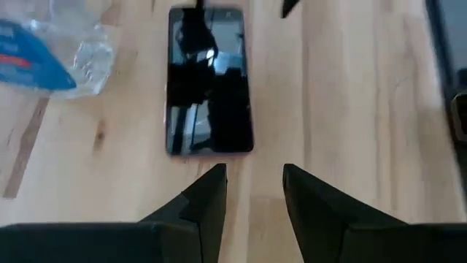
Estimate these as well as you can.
Question: How far to the side of the end effector does the phone at column 209, row 80 lie?
Answer: Left: 3 centimetres

Question: Would the phone at column 209, row 80 remain out ahead of the end effector after it moves 7 centimetres forward? True or false?
Answer: True

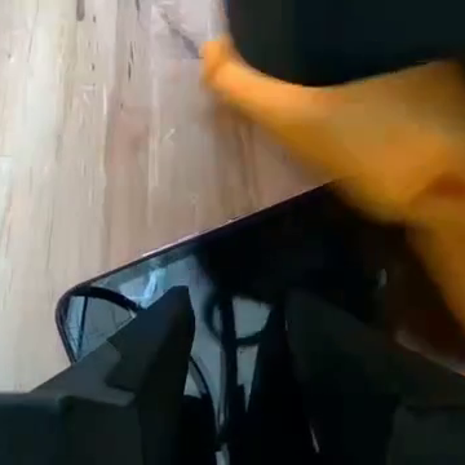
Question: How far to the side of the end effector does the black smartphone at column 160, row 278 lie?
Answer: Left: 2 centimetres

